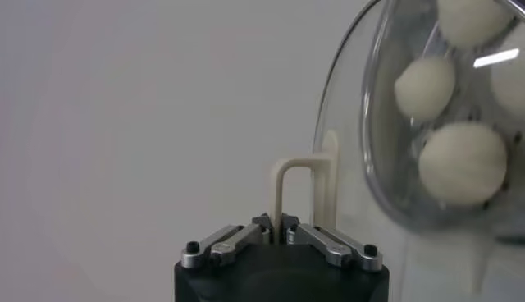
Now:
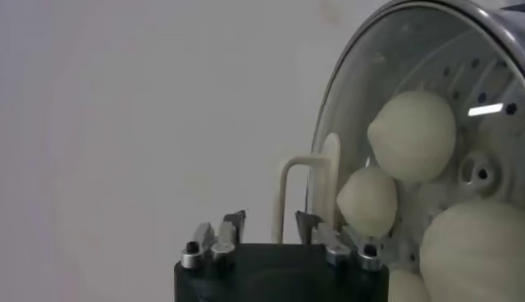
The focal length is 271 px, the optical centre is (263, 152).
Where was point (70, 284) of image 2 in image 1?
[133, 199]
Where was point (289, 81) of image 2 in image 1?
[336, 21]
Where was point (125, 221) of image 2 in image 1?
[180, 146]
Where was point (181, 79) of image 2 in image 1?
[236, 16]
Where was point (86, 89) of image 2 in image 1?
[150, 24]
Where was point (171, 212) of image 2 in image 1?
[222, 140]
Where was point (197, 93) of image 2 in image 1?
[249, 29]
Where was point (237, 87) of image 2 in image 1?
[287, 25]
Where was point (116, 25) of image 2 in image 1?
out of view
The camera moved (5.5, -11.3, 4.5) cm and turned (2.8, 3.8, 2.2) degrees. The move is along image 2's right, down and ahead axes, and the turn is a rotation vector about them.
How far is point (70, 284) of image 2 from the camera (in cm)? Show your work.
Match in image 1: (133, 199)
Lens distortion: small
Without the rotation = (133, 199) rotated by (-2.8, -3.8, -2.2) degrees = (111, 220)
Disparity in y = 220 - 284 = -64 px
Pixels from centre = 220 - 152 = 68 px
Depth = (focal length · move down - pixels from centre · move ahead) / disparity = (271 · (-11.3) - 68 · 4.5) / (-64) = (-3062.3 - 306) / (-64) = -3368.3 / (-64) = 52.6 cm
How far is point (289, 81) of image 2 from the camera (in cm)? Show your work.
Match in image 1: (336, 21)
Lens distortion: small
Without the rotation = (336, 21) rotated by (-2.8, -3.8, -2.2) degrees = (311, 36)
Disparity in y = 36 - 81 = -45 px
Pixels from centre = 36 - 152 = -116 px
Depth = (focal length · move down - pixels from centre · move ahead) / disparity = (271 · (-11.3) - (-116) · 4.5) / (-45) = (-3062.3 - (-522)) / (-45) = -2540.3 / (-45) = 56.5 cm
